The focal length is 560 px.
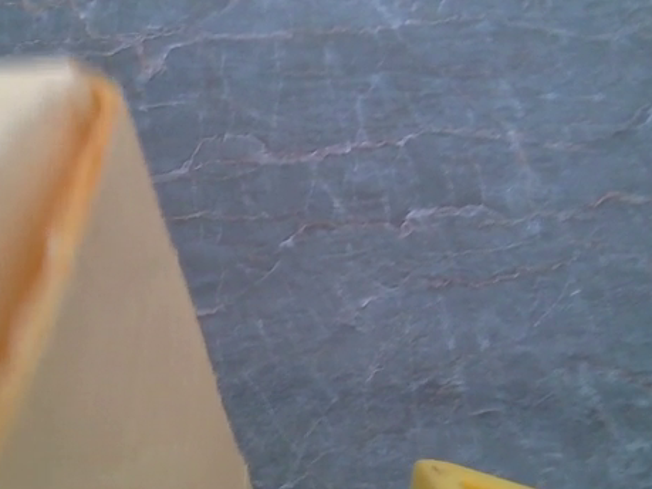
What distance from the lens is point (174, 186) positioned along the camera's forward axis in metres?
0.228

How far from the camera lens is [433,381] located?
0.652 ft

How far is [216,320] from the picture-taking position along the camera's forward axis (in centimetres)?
20.2

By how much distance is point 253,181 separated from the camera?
23.2 centimetres

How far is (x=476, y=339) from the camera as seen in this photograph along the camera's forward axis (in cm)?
20.8

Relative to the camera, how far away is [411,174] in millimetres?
240

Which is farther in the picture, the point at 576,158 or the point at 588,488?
the point at 576,158

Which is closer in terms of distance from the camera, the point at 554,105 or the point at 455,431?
the point at 455,431

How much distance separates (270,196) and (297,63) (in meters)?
0.074

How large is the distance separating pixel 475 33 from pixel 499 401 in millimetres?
180

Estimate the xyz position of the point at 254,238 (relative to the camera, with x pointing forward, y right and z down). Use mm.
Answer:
(220, -28, -2)

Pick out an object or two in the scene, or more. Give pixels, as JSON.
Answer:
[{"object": "box wall", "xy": [12, 367]}]

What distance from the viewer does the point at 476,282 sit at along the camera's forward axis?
21.9 centimetres

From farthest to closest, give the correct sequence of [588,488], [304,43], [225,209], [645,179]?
[304,43] → [645,179] → [225,209] → [588,488]

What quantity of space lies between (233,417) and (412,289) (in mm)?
82

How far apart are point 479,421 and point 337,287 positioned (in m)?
0.069

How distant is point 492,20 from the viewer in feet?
0.941

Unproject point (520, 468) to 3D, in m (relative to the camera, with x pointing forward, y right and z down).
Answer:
(0.187, 0.066, 0.076)
